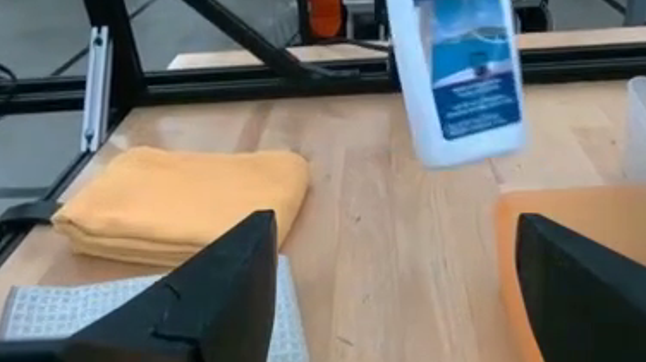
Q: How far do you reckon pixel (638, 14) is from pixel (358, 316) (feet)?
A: around 8.1ft
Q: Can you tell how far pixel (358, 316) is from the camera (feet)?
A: around 1.3ft
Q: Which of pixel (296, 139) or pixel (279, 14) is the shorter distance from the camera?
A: pixel (296, 139)
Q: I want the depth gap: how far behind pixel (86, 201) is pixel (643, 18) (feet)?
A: around 6.0ft
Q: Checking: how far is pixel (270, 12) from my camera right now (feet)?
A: around 9.3ft
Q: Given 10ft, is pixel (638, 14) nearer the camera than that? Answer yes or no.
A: yes
